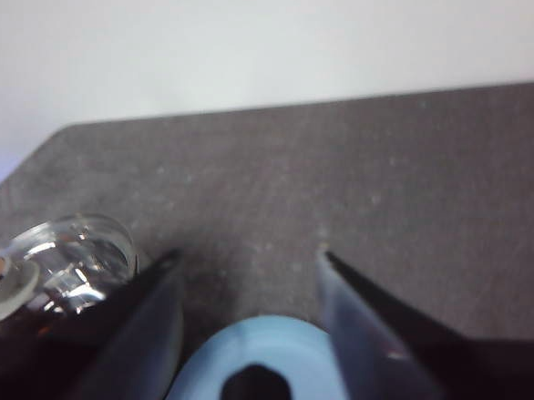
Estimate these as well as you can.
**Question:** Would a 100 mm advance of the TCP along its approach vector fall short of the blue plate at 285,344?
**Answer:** Yep

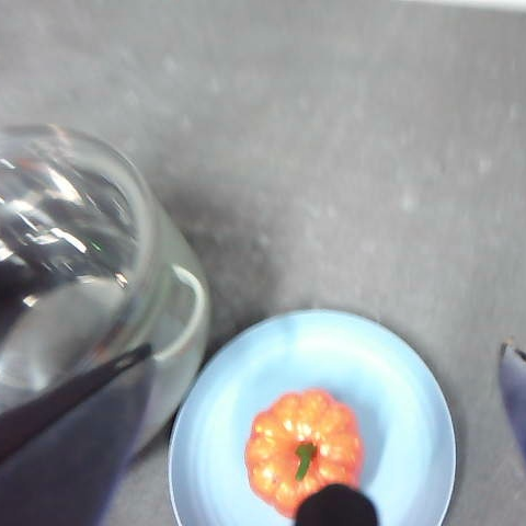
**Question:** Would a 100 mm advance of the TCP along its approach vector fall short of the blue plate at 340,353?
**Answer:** Yep

